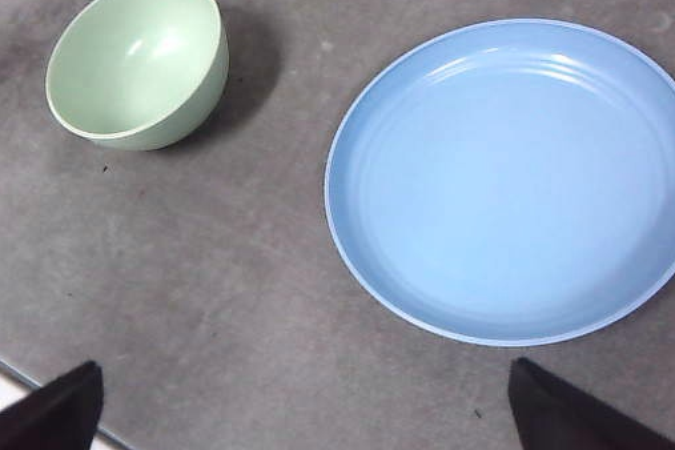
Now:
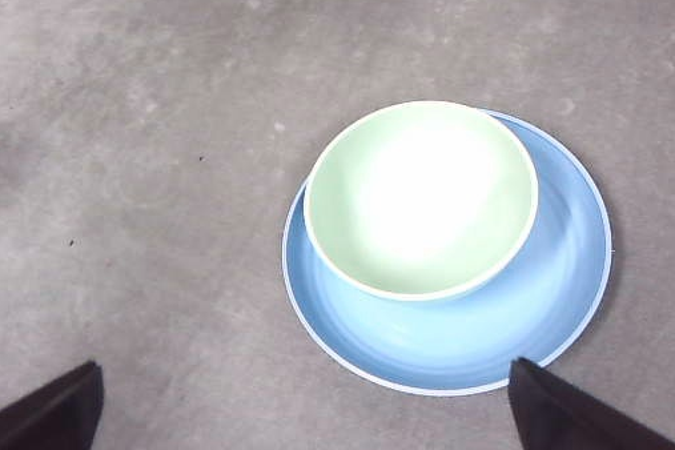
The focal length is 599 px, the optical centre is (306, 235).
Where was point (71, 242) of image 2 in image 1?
[105, 168]
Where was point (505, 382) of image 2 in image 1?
[571, 335]
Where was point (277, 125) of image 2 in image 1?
[324, 44]
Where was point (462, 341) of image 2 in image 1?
[523, 287]
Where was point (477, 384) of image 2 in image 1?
[538, 335]
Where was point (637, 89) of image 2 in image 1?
out of view
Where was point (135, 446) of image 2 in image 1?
[165, 381]
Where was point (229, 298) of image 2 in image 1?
[266, 232]
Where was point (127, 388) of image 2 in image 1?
[158, 321]
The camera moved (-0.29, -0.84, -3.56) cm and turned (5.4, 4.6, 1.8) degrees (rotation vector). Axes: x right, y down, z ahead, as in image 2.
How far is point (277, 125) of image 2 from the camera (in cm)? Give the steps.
Same point in image 1: (324, 44)
Lens distortion: small
Without the rotation = (324, 44) rotated by (-5.4, -4.6, -1.8) degrees = (271, 105)
Disparity in y = 105 − 125 = -20 px
Pixels from centre = 105 − 235 = -130 px
Depth = (focal length × move down − pixels from centre × move ahead) ÷ disparity = (599 × (-0.84) − (-130) × (-3.56)) ÷ (-20) = (-503.16 − 462.8) ÷ (-20) = -965.96 ÷ (-20) = 48.3 cm
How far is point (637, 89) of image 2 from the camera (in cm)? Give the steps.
Same point in image 1: out of view, so can't triangulate
Depth ≈ 41.9 cm
